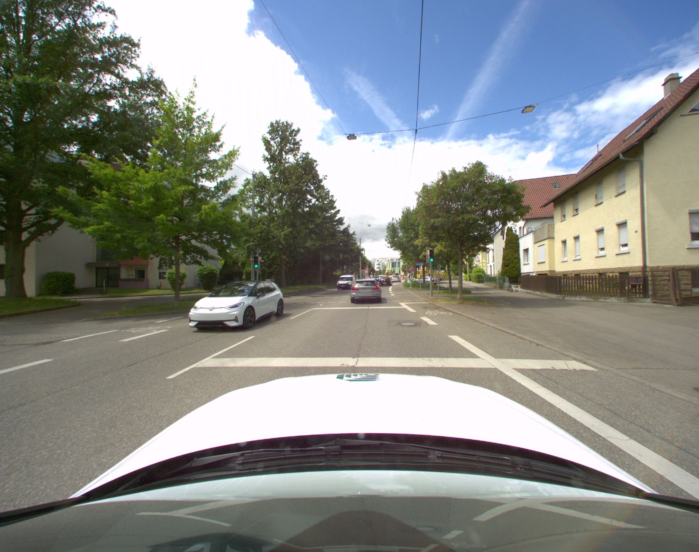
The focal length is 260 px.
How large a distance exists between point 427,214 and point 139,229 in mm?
13945

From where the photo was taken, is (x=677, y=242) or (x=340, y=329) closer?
(x=340, y=329)

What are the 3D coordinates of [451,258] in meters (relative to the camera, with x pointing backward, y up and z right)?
(-20.93, 1.25, 7.78)

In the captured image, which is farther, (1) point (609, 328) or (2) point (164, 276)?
(2) point (164, 276)

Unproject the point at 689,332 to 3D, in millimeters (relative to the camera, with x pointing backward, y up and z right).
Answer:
(-6622, -1441, 8480)

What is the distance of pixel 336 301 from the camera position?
16.8m

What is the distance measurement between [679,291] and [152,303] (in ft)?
94.5

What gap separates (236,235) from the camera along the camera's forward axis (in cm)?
1410

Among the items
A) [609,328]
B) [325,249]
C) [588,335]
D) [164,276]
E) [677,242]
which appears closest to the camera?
[588,335]

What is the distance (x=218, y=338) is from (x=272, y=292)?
3.60m

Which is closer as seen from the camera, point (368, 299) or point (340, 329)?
point (340, 329)

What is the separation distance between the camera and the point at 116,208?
11.2m

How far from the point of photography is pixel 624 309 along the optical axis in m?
10.6

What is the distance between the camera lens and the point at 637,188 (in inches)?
507

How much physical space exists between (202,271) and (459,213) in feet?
86.4

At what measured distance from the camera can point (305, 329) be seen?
7856mm

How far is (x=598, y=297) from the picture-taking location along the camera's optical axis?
13.4 m

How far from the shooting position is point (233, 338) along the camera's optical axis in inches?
278

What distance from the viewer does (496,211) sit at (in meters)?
13.9

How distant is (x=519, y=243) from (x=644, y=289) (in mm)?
18116

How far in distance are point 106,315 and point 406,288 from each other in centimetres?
2428

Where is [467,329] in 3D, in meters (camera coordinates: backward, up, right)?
(-7.43, -1.53, 3.21)

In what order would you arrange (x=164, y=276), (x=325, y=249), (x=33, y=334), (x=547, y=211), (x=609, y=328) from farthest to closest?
(x=325, y=249), (x=547, y=211), (x=164, y=276), (x=33, y=334), (x=609, y=328)
